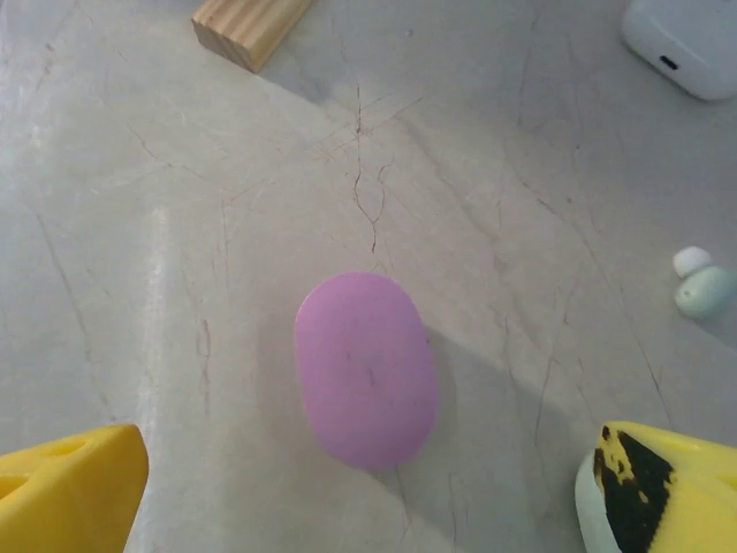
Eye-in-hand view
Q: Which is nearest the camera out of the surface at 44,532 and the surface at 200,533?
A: When the surface at 44,532 and the surface at 200,533 are compared by distance to the camera, the closer is the surface at 44,532.
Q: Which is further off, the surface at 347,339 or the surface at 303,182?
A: Given the surface at 347,339 and the surface at 303,182, the farther one from the lens is the surface at 303,182.
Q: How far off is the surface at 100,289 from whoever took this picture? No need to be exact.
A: The surface at 100,289 lies at roughly 16 centimetres from the camera.
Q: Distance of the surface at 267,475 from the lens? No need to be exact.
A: The depth of the surface at 267,475 is 15 centimetres.
